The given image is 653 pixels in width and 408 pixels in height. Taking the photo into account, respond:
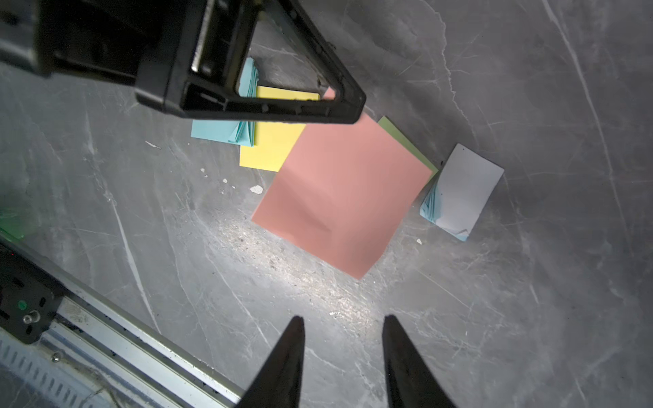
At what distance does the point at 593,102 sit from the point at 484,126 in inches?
3.97

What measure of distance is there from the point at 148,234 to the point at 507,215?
381 mm

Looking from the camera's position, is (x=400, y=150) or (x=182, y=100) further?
(x=400, y=150)

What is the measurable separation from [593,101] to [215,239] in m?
0.397

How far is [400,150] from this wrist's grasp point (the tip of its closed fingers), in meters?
0.089

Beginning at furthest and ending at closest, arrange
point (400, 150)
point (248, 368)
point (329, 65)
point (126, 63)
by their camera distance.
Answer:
point (248, 368), point (400, 150), point (329, 65), point (126, 63)

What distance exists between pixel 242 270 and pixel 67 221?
213mm

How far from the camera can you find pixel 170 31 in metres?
0.075

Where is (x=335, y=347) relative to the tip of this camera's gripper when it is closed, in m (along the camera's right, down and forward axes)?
(-0.002, 0.097, 0.148)

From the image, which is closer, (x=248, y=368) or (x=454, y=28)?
(x=454, y=28)

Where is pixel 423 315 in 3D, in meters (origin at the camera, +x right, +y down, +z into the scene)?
(0.089, 0.111, 0.235)

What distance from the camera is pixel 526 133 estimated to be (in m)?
0.221

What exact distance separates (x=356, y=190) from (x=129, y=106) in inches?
11.31

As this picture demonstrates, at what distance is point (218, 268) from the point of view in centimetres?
25.0

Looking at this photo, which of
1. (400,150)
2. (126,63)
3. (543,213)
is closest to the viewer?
(126,63)

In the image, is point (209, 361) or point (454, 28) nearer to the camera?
point (454, 28)

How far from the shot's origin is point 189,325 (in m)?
0.256

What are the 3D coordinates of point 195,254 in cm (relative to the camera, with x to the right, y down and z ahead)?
(-15.7, 5.7, 25.2)

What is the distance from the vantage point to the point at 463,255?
9.05 inches

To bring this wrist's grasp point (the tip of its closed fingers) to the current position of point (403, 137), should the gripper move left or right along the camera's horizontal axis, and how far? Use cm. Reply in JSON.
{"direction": "right", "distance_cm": 6.6}

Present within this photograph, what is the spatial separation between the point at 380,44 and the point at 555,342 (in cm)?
32.7

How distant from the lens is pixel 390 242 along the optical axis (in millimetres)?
235

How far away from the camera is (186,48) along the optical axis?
0.076 metres

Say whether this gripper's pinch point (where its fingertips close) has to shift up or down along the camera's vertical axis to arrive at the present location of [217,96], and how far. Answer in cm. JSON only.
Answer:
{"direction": "up", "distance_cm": 8.6}

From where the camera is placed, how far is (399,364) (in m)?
0.069

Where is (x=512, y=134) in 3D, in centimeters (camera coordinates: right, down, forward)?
(17.0, -5.8, 22.2)

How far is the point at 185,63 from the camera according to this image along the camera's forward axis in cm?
7.6
